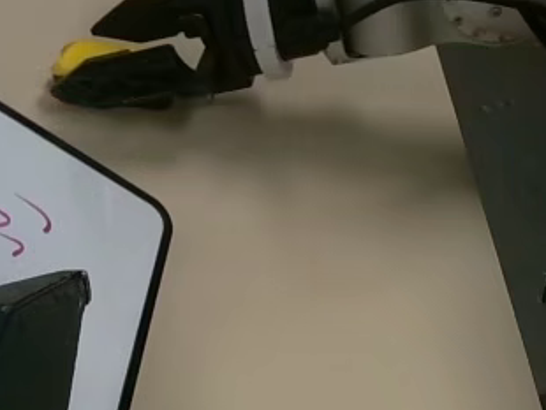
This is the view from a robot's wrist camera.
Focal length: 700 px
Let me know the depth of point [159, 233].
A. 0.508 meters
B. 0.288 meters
B.
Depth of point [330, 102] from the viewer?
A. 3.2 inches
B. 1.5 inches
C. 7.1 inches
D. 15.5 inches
D.
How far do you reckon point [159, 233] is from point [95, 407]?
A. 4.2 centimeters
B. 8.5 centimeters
B.
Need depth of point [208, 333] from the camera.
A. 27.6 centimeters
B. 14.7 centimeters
A.
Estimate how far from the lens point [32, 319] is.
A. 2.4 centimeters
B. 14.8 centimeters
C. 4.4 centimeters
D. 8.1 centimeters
D.
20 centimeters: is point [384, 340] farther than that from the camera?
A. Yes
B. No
A.
